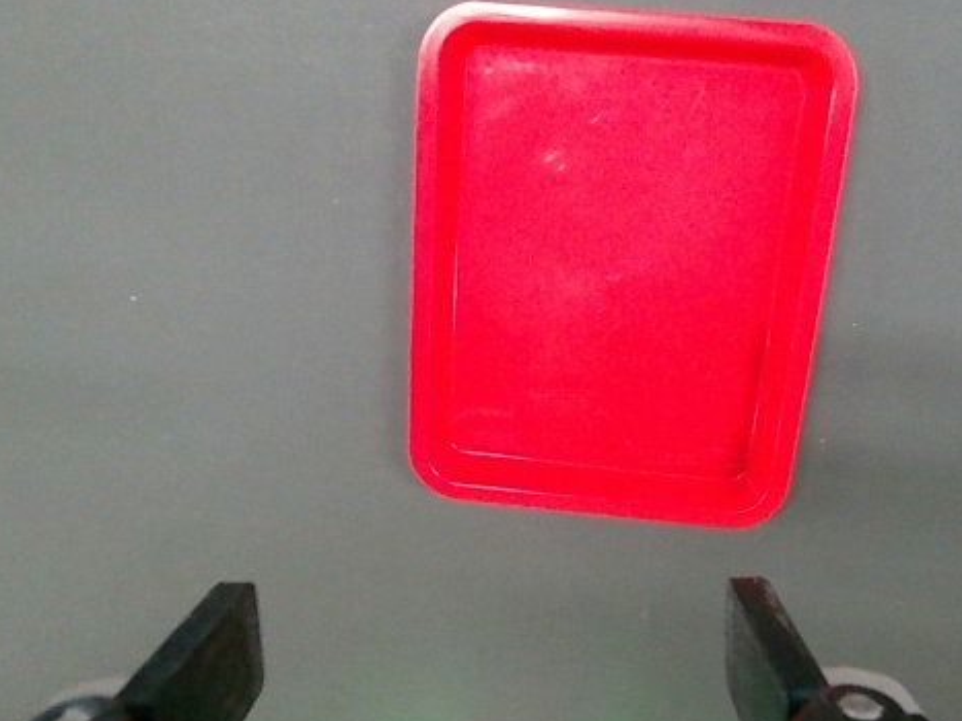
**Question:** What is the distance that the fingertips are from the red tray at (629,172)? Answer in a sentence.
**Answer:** That's about 39.4 centimetres.

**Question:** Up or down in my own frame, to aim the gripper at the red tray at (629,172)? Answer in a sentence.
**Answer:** Shift up.

